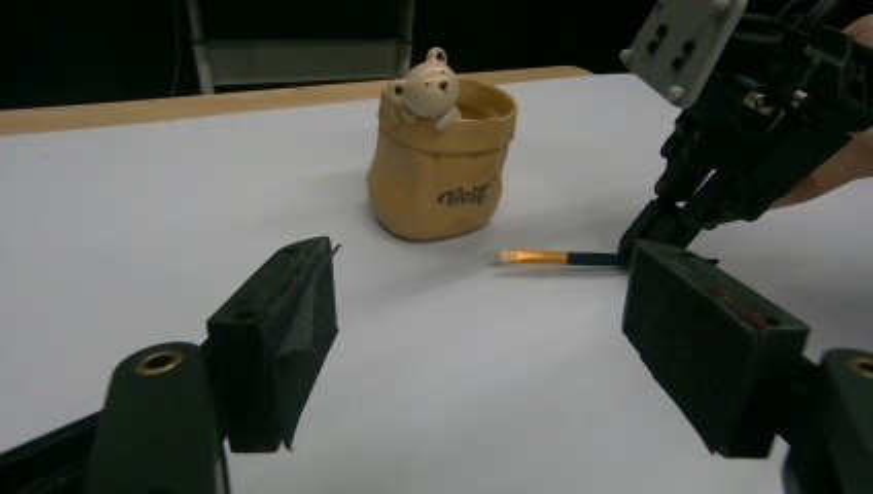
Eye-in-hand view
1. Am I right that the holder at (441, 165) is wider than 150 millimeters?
no
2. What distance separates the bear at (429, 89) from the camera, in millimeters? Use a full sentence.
The bear at (429, 89) is at a depth of 208 millimeters.
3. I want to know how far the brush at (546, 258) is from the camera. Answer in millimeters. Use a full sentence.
Along the camera's viewing axis, the brush at (546, 258) is 262 millimeters out.
